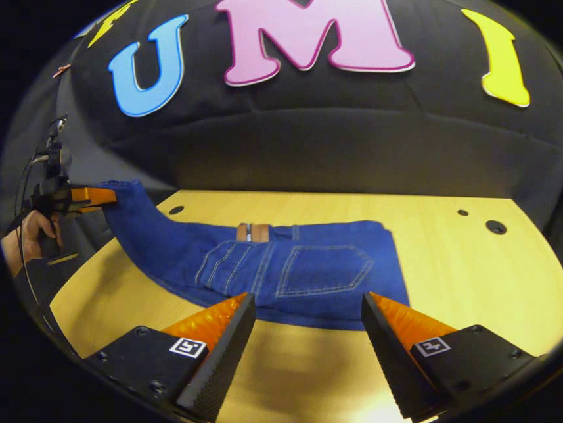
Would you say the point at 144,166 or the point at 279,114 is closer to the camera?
the point at 279,114

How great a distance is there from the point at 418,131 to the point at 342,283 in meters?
0.346

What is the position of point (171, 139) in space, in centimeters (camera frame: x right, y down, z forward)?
(-32.6, -23.3, 51.8)

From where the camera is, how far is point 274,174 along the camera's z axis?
526 mm

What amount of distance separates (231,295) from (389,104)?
0.457m

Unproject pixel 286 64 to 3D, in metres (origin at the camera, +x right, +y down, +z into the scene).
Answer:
(-0.001, -0.310, 0.300)

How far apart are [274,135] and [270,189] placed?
18.8cm

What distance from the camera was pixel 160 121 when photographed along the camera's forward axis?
47.3 centimetres

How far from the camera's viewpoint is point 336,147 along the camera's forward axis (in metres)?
0.411

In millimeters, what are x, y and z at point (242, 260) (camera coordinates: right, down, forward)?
(-66, 90, 332)

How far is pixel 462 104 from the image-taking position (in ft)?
0.751

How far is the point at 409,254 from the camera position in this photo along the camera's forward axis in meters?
0.297

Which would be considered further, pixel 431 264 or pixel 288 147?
pixel 288 147

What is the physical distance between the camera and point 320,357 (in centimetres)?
18.5

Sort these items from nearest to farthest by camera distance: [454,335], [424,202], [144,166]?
[454,335]
[424,202]
[144,166]

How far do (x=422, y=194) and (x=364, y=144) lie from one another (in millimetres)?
212

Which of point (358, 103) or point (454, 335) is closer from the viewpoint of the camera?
point (454, 335)

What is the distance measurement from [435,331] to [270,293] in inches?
9.22

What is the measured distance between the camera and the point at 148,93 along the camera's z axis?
40.4 centimetres

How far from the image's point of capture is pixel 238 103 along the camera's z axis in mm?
390

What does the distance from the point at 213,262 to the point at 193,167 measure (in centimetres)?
39.4

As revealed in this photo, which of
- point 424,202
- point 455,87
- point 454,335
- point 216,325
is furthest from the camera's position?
point 424,202

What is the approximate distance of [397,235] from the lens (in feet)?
1.129
